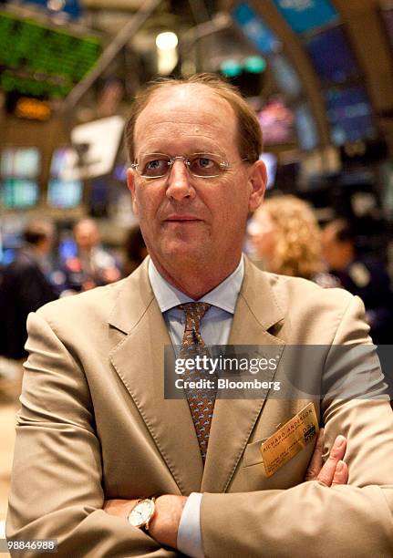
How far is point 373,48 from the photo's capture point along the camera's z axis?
582 cm

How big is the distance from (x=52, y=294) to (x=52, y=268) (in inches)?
179

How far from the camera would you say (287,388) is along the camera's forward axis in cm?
166

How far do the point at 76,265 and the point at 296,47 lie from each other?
341cm

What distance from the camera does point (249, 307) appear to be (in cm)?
177

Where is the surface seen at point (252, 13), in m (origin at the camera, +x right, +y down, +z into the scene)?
(0.53, -2.52, 6.73)

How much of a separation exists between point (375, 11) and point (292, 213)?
244cm

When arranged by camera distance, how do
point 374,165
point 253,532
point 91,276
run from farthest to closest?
point 91,276
point 374,165
point 253,532

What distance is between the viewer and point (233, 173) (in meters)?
1.74

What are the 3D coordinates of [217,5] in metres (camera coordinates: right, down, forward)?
(0.33, -4.36, 11.29)

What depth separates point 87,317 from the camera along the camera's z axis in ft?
5.73

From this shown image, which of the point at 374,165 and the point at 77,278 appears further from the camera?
the point at 77,278

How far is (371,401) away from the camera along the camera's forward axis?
166 cm

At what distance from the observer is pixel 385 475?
5.04 ft

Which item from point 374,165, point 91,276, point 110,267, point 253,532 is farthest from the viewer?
point 110,267

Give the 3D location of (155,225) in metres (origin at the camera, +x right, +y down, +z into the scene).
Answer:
(-0.10, -0.13, 1.72)

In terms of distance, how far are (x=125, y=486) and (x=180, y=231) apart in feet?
1.98

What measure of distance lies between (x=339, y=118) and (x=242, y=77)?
6.87ft

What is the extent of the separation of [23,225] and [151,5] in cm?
529

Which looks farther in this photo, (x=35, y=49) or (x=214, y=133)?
(x=35, y=49)

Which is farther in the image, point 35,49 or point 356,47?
point 35,49

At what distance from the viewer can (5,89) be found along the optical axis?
30.0 ft

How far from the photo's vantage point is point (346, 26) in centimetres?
600
